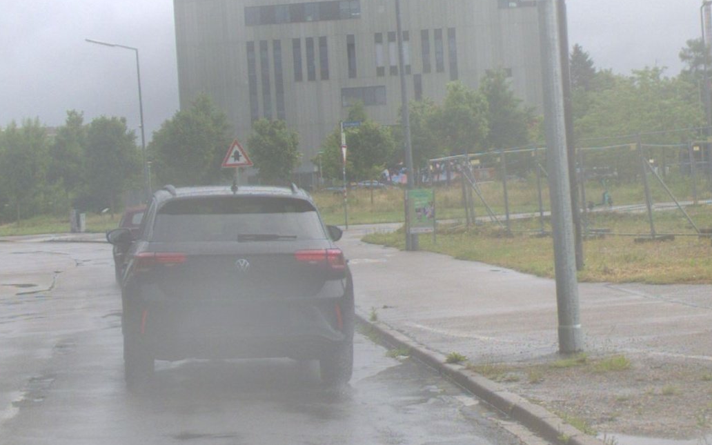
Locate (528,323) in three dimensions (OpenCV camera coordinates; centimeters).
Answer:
(164, 95, 2249)

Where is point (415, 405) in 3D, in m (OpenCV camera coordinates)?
(0.43, 1.33, 17.22)

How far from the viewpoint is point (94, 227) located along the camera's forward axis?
56.2ft

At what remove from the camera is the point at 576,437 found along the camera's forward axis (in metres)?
12.9

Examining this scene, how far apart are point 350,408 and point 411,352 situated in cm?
382

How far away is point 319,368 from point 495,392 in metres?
1.39

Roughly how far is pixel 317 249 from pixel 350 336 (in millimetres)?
686

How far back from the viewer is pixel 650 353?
17.7m

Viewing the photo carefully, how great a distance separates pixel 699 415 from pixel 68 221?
5282 mm

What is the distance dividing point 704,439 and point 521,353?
523 cm

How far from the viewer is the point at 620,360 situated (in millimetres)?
17230

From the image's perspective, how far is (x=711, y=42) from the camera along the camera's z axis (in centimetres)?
1833

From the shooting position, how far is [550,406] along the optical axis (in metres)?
14.8

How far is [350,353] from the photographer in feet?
56.7

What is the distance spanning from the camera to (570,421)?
1368 cm

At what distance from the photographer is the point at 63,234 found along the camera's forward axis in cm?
1705

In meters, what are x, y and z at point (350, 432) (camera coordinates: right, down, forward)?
(-0.04, 1.53, 17.38)
